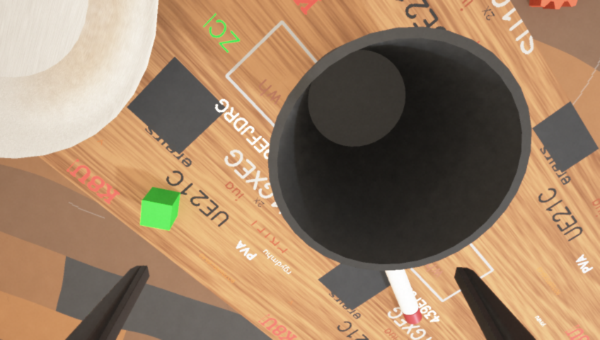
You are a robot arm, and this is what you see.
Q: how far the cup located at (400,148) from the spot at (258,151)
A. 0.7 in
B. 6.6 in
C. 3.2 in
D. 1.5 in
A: C.
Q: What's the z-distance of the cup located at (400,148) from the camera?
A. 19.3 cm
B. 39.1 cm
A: A.
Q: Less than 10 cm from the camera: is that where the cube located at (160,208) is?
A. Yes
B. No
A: B.
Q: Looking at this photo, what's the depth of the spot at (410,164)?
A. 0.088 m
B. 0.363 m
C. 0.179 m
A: C.
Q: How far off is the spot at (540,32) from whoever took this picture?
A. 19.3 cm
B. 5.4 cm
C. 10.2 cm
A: A.
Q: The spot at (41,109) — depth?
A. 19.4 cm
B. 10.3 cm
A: A.
